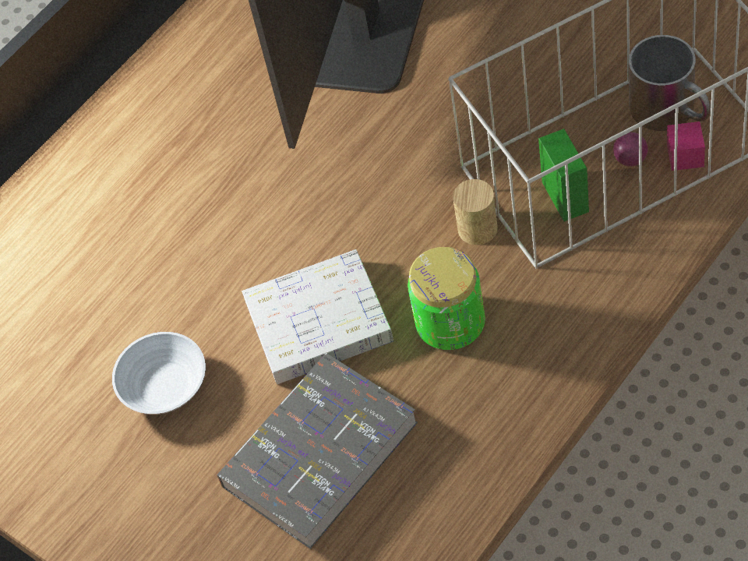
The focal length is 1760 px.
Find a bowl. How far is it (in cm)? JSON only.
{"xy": [158, 372], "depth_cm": 212.4}
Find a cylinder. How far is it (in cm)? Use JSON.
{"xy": [475, 211], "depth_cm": 211.6}
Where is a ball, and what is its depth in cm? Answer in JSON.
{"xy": [629, 149], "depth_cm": 217.7}
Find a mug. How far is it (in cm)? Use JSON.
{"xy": [664, 68], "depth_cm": 225.3}
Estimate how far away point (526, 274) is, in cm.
214.0
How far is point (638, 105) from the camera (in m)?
2.215
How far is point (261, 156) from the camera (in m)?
2.295
